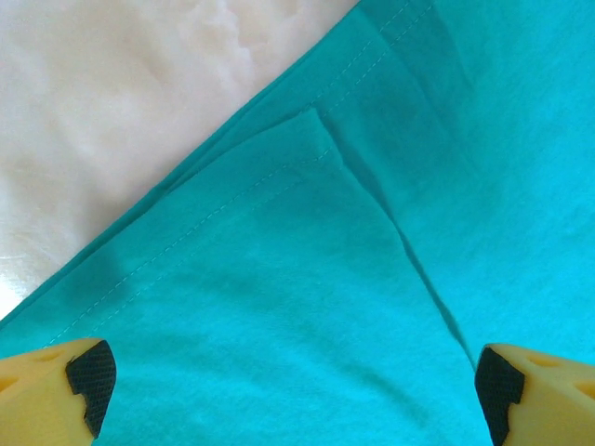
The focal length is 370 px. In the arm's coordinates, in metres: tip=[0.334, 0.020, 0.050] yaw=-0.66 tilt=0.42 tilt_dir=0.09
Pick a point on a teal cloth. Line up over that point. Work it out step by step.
Teal cloth: at (385, 218)
Where the gripper would land: (260, 304)
Gap right in the picture ~ 0.047 m
Gap up in the picture ~ 0.029 m
Picture right, in the arm's axes = (cos(yaw), sin(yaw)) = (cos(-0.66), sin(-0.66)) = (0.790, -0.613)
Picture up, in the arm's axes = (-sin(yaw), cos(yaw)) = (0.613, 0.790)
Move = gap right * picture right + gap up * picture up = 0.047 * (0.790, -0.613) + 0.029 * (0.613, 0.790) = (0.055, -0.006) m
Target = tip + move = (0.334, 0.020) + (0.055, -0.006) = (0.389, 0.014) m
Length of the move = sqrt(0.055**2 + (-0.006)**2) = 0.055 m
Already lined up (within 0.02 m)? 0.055 >= 0.02, so no
